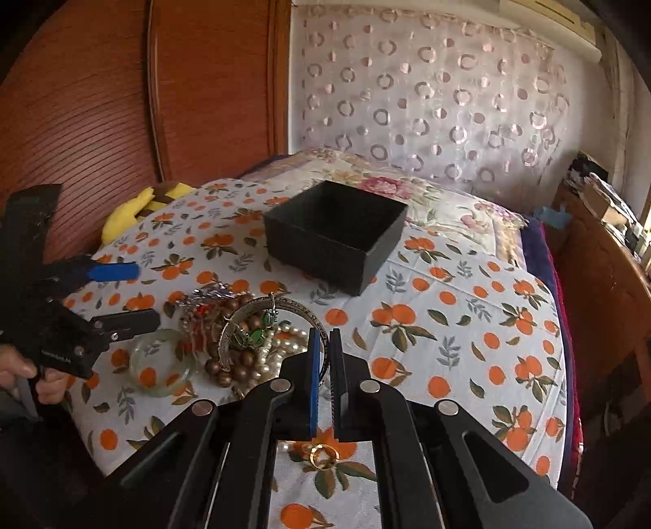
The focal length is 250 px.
What's the depth of the point at (194, 359) in this frame? Measure in centimeters. Reply in plain English.
=> The estimated depth of the point at (194, 359) from the camera is 18.9 cm.
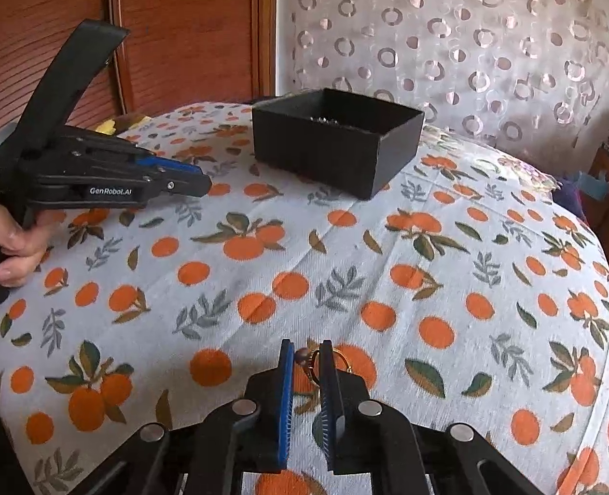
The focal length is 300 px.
What's the depth of the point at (461, 148) in this frame? Measure in centimeters. Reply in plain English.
=> The estimated depth of the point at (461, 148) from the camera is 105.2 cm.
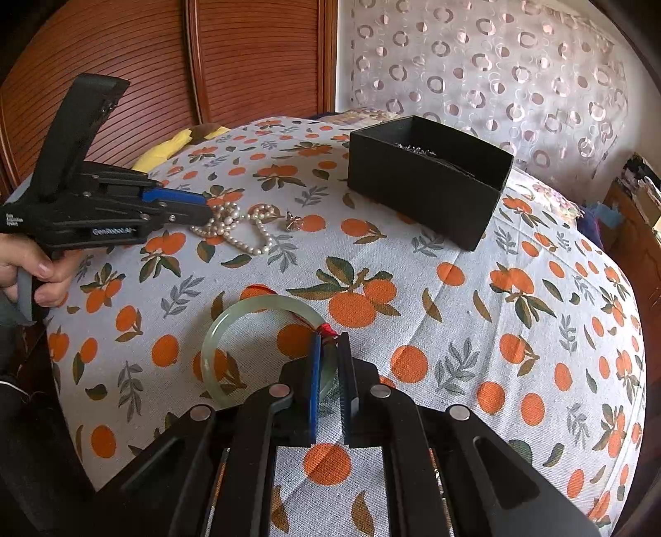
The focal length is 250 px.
What's the depth of the point at (355, 351) in this frame? Measure in centimeters. Reply in plain English.
=> The estimated depth of the point at (355, 351) from the camera is 12.9 cm.
